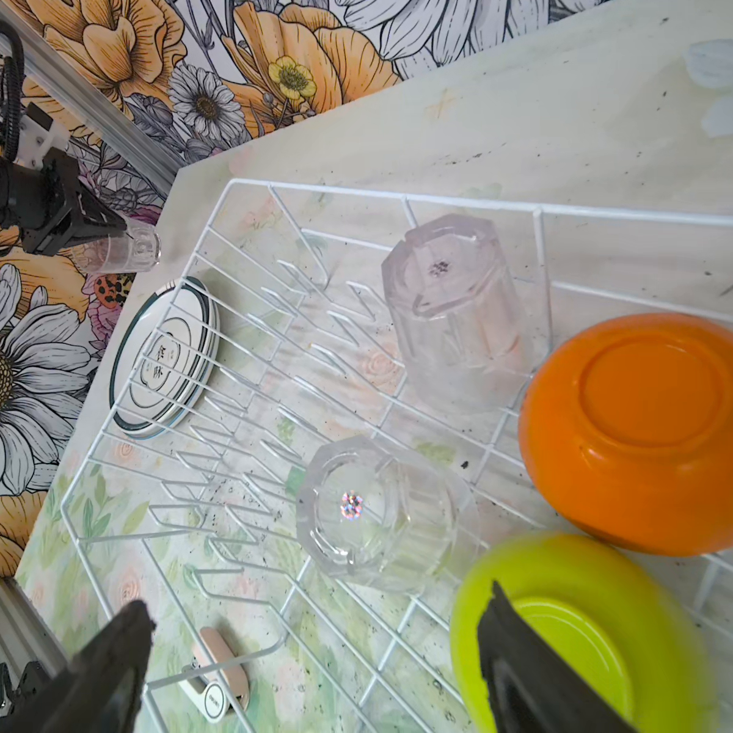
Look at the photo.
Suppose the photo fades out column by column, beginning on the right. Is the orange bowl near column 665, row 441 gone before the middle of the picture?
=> yes
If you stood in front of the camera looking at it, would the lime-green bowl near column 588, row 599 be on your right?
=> no
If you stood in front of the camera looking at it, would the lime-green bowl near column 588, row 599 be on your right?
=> no
